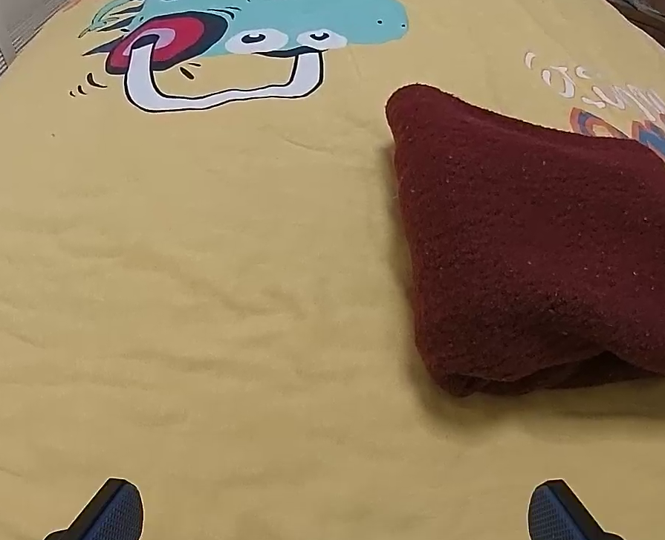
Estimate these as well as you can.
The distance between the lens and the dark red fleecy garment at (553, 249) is twenty-five centimetres.
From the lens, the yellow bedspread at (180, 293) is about thirty-two centimetres away.
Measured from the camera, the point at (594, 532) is seven centimetres away.
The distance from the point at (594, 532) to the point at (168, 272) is thirty-two centimetres.
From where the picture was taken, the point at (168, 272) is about thirty-three centimetres away.
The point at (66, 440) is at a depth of twenty-five centimetres.
